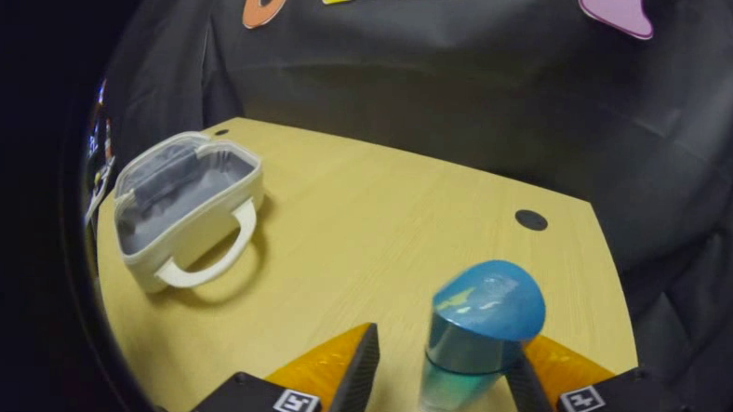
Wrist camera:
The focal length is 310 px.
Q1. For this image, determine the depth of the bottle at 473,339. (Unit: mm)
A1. 87 mm.

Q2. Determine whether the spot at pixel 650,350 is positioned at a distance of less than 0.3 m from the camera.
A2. no

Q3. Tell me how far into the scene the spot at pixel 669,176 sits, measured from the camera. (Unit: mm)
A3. I'd say 403 mm.

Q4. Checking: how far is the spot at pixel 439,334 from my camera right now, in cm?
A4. 10 cm.

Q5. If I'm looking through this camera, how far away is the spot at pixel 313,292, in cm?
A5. 31 cm from the camera.

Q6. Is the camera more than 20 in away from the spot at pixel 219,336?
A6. no

